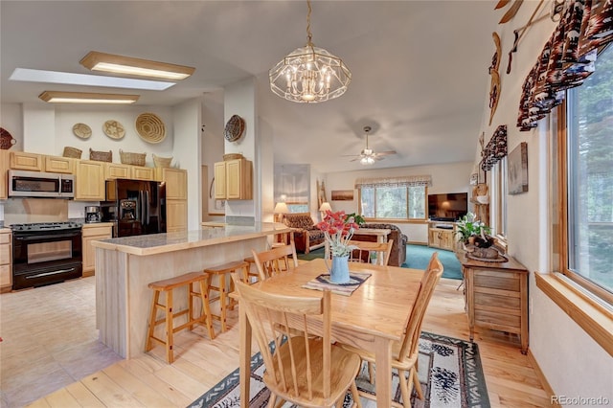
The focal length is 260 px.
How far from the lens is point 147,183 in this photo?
4.86 m

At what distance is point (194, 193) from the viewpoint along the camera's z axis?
5.47 meters

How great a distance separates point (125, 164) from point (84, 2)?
3325 mm

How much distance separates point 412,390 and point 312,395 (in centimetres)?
99

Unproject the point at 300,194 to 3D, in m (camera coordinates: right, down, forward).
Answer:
(-0.21, -0.31, 8.84)

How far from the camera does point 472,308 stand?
2.32m

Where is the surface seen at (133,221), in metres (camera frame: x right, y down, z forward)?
(-3.11, 0.32, 4.68)

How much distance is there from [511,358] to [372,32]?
11.7 ft

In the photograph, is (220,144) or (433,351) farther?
(220,144)

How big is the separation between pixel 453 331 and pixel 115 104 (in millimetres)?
6162

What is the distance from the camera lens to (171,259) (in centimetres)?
246

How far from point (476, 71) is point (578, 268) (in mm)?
3414

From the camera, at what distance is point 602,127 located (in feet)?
4.25

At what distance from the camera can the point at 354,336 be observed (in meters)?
1.19

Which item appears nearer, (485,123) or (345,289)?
(345,289)

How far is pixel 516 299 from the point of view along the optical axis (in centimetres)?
216

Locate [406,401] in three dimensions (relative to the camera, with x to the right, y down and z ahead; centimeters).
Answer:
(52, 103, 135)

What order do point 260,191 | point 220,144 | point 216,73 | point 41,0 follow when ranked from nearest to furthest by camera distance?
point 41,0 < point 216,73 < point 260,191 < point 220,144

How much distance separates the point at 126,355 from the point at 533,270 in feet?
10.7

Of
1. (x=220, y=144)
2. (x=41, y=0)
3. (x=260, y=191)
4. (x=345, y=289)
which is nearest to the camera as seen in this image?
(x=345, y=289)

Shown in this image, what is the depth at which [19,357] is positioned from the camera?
2.10 m

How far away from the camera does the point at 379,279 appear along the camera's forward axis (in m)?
1.82
